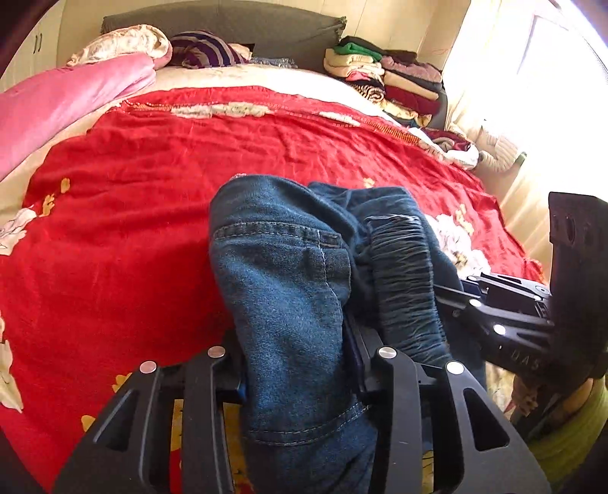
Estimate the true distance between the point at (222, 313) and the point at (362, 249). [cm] 9.2
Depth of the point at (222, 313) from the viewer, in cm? 13.4
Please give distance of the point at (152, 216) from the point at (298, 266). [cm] 14.3
